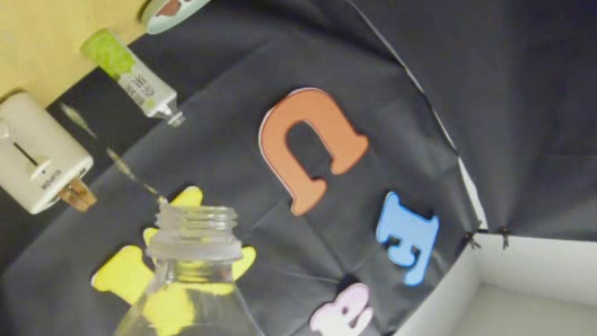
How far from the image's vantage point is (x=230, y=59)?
819mm

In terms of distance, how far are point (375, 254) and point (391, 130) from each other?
44.6cm

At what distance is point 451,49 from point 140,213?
94.4cm

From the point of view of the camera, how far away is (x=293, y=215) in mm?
948

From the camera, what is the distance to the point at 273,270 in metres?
0.926

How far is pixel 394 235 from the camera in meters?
1.170

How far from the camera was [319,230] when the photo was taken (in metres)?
1.001

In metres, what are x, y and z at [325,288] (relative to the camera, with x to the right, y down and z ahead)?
(0.094, 0.399, 1.031)

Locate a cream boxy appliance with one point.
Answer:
[28, 151]

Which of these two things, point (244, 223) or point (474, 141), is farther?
point (474, 141)

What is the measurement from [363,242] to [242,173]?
1.597 feet

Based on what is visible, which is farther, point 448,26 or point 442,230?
point 442,230

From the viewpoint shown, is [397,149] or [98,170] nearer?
[98,170]

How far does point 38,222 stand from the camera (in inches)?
23.98

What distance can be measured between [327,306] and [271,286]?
233 millimetres

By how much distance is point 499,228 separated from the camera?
1299mm

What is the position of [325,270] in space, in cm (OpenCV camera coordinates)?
(8.9, 33.2, 102.5)

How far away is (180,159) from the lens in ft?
2.537

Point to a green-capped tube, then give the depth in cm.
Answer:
(132,73), 48.1 cm
